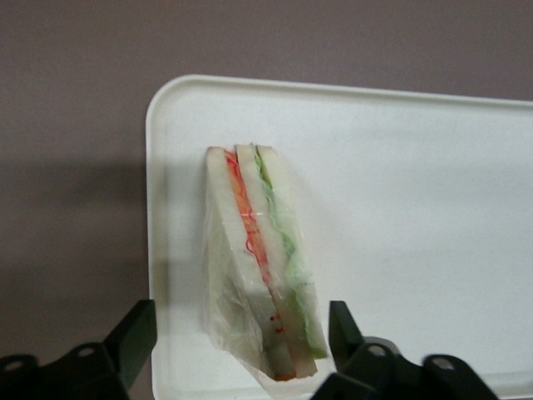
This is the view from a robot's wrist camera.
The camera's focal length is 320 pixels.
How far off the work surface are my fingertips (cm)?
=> 9.1
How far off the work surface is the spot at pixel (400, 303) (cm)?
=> 0.0
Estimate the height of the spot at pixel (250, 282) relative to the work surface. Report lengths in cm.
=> 9.9
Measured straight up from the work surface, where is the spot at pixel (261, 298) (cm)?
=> 10.3
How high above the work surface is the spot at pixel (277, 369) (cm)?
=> 11.3
